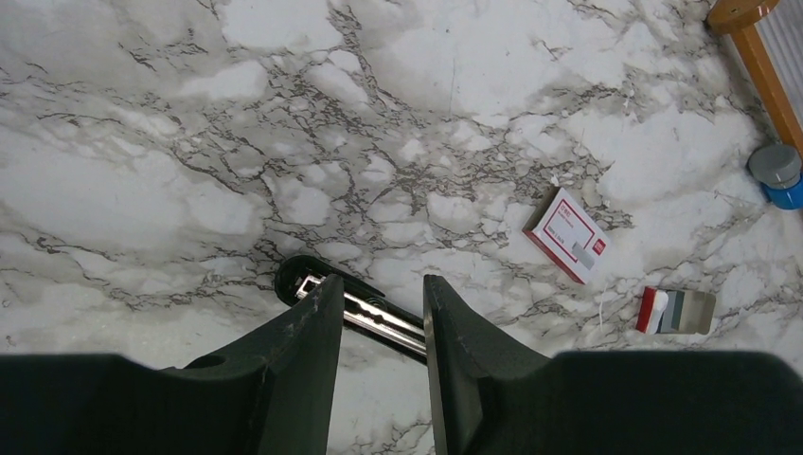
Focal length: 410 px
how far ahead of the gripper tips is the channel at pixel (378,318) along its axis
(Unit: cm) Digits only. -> 2.6
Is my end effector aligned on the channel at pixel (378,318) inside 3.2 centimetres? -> nope
